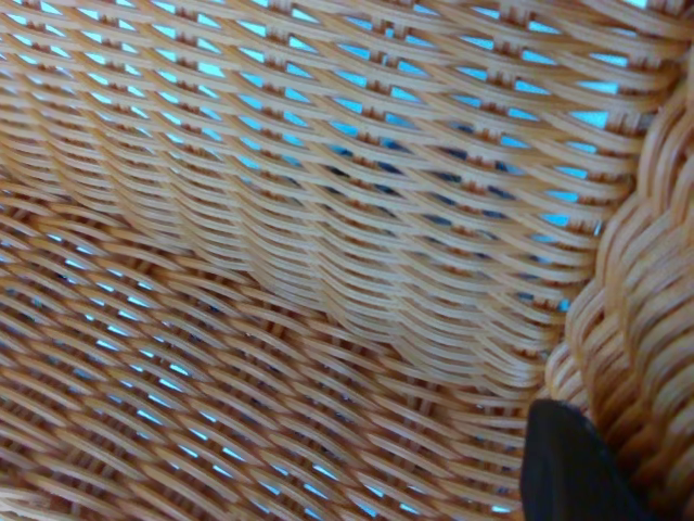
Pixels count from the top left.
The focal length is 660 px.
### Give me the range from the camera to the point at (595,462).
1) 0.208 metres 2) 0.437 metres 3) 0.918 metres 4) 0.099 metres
4) 0.099 metres

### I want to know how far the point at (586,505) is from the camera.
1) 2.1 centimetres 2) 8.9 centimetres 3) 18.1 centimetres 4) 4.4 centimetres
2) 8.9 centimetres

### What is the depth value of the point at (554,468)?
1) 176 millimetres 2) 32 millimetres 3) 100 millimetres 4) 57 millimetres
3) 100 millimetres

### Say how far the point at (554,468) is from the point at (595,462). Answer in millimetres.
6 millimetres

